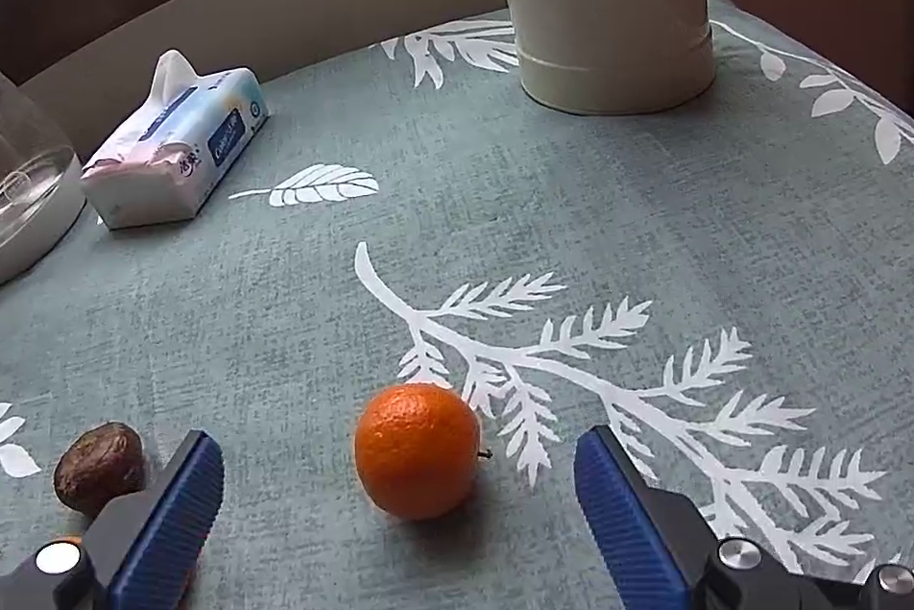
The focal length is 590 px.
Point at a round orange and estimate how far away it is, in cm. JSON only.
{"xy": [417, 434], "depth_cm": 15.4}
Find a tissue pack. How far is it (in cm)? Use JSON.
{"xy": [156, 169], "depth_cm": 33.9}
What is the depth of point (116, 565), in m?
0.073
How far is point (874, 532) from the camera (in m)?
0.113
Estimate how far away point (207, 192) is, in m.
0.370
